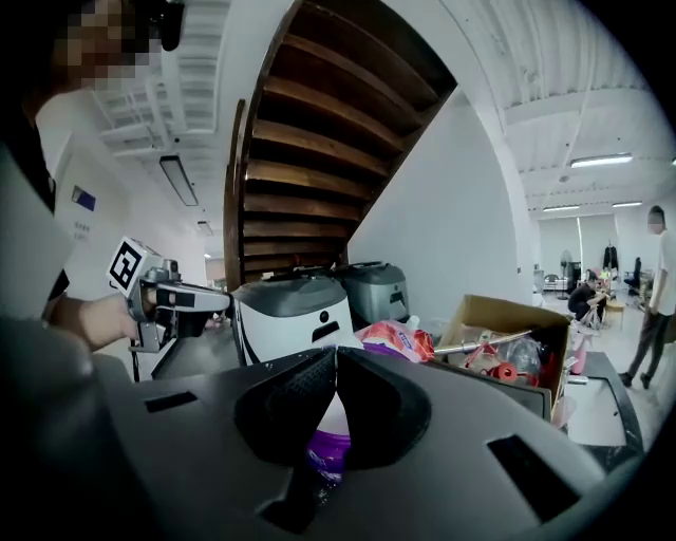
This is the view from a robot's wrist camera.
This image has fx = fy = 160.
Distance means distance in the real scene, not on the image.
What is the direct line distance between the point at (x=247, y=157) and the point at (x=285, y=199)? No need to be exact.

505 millimetres

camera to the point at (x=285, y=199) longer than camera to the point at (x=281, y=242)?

no

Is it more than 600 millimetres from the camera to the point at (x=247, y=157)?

yes

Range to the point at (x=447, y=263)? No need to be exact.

1105 millimetres

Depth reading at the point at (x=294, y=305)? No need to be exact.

596 millimetres

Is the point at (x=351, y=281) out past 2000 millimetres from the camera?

no

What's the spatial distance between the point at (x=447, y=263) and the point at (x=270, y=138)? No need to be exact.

1512 millimetres

